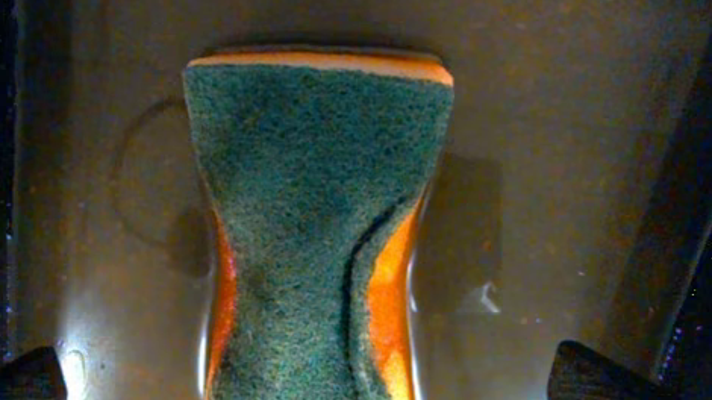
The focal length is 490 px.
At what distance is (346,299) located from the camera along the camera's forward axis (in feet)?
0.36

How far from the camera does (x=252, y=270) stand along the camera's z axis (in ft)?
0.35

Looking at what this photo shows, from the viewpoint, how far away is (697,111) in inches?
4.89

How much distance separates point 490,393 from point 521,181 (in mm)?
61

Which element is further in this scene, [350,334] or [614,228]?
[614,228]

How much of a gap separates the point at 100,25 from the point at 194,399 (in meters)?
0.11

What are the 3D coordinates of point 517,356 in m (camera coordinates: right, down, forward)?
(0.044, 0.043, 0.140)

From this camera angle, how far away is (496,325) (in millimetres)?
138

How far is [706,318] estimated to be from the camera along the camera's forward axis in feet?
0.41

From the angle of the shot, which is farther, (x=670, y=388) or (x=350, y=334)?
(x=670, y=388)

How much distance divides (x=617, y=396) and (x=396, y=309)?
4.9cm

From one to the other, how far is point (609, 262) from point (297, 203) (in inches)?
3.38

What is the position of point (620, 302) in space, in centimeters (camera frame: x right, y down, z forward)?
(6.9, 2.7, 13.6)

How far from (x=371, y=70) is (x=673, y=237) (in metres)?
0.09

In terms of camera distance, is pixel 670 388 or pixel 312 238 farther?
pixel 670 388

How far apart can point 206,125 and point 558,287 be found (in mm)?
99

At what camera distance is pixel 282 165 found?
3.86 inches

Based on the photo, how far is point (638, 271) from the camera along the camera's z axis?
0.439 feet

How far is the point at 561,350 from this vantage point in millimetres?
97

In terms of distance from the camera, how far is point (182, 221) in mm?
131

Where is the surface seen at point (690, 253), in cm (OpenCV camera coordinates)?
(8.3, 1.3, 13.0)
